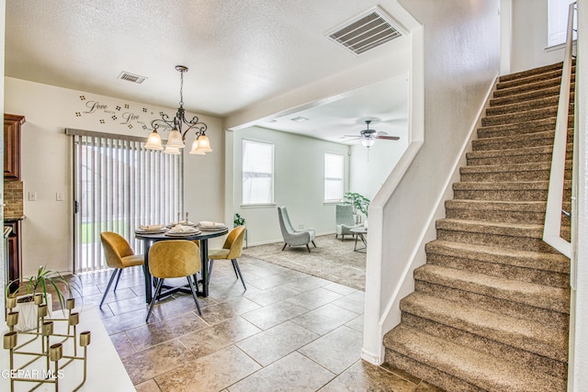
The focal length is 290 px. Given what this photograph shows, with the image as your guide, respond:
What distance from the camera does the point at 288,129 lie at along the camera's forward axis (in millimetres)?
6859

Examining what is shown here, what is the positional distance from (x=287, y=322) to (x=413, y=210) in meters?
1.52

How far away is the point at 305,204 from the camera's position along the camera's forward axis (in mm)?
7684

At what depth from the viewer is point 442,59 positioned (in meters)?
2.87

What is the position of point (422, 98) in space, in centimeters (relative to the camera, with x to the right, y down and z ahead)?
(111, -84, 255)

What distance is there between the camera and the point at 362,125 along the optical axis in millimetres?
6367

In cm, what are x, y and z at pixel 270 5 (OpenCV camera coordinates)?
(-19, -153, 236)

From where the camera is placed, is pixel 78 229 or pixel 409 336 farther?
pixel 78 229

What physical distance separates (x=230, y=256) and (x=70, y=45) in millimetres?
2718

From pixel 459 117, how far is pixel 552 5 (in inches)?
171

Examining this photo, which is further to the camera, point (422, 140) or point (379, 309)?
point (422, 140)

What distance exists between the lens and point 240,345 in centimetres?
233

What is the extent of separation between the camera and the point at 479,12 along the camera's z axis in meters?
3.88

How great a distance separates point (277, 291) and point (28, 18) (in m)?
3.51

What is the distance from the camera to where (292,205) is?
7.38 metres

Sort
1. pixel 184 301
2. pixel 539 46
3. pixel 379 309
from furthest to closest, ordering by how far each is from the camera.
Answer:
1. pixel 539 46
2. pixel 184 301
3. pixel 379 309

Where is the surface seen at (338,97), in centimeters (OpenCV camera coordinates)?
(58, -127, 380)

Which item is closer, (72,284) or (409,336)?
(409,336)

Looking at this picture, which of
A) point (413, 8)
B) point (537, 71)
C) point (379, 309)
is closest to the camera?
point (379, 309)

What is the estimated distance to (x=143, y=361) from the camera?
83.3 inches

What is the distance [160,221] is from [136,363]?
127 inches

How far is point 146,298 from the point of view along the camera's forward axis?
126 inches

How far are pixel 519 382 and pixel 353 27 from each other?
2838 millimetres
